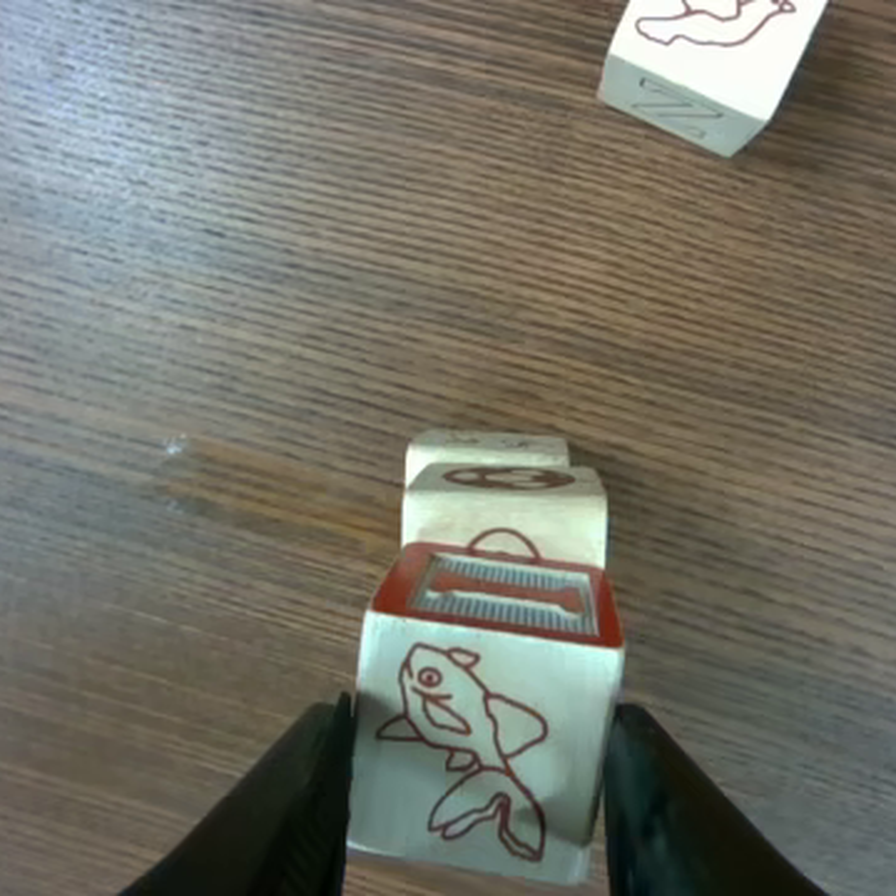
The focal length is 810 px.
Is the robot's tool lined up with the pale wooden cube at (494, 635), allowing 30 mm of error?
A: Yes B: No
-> A
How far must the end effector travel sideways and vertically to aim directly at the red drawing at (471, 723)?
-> left: 0 mm and up: 5 mm
